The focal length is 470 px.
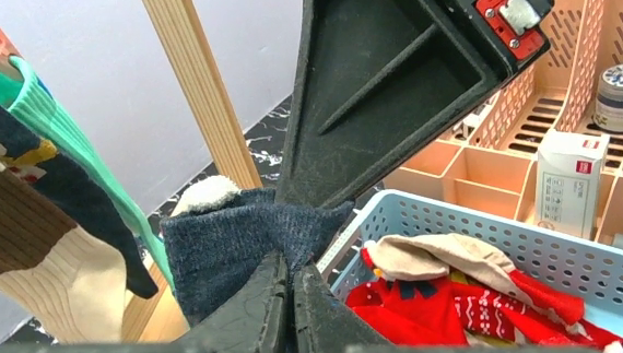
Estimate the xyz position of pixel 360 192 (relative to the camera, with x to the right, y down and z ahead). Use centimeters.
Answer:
(1.6, 0.5, 15.2)

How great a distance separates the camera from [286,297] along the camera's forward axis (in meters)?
0.112

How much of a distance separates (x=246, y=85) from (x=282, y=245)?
780 millimetres

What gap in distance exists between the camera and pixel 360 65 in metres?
0.153

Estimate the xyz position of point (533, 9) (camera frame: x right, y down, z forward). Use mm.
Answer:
(56, -42, 123)

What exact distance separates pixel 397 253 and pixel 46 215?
0.329 meters

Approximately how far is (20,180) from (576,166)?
45.6 centimetres

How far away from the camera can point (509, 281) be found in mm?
443

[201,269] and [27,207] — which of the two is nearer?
[201,269]

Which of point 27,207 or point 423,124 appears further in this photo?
point 27,207

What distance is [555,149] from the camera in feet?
1.499

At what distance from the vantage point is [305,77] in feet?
0.505

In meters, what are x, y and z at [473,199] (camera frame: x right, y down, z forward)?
(0.194, 0.028, 0.570)

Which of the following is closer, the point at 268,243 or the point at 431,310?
the point at 268,243

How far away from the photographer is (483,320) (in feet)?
1.471

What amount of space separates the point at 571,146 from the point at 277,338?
0.449 metres

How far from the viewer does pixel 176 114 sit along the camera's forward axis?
786 millimetres

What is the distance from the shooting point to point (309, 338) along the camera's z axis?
0.261ft

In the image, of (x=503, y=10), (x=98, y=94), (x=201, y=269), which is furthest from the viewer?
(x=98, y=94)

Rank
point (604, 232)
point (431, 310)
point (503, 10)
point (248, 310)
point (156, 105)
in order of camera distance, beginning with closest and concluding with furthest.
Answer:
point (248, 310), point (503, 10), point (431, 310), point (604, 232), point (156, 105)

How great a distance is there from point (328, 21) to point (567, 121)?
559mm

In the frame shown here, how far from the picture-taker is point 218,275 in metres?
0.145

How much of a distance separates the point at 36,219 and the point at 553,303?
41.6 centimetres
